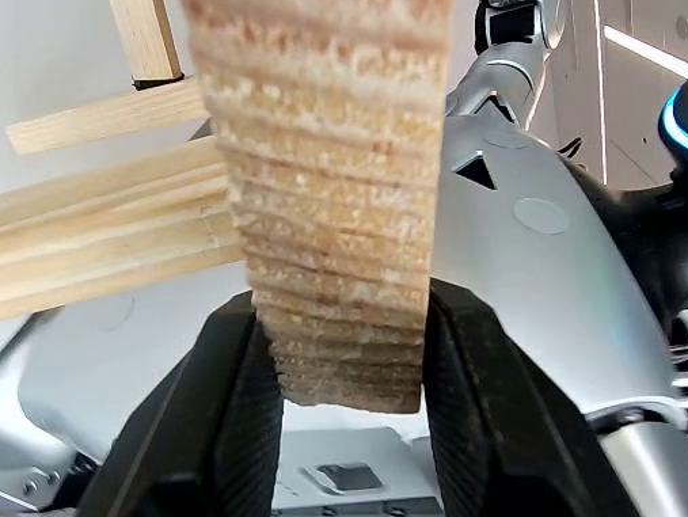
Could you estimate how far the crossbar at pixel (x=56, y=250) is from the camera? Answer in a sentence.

The crossbar at pixel (x=56, y=250) lies at roughly 105mm from the camera.

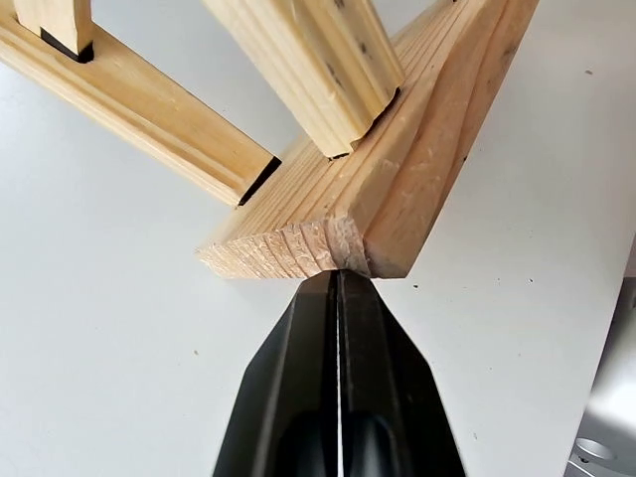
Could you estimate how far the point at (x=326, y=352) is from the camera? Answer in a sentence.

The point at (x=326, y=352) lies at roughly 63mm from the camera.

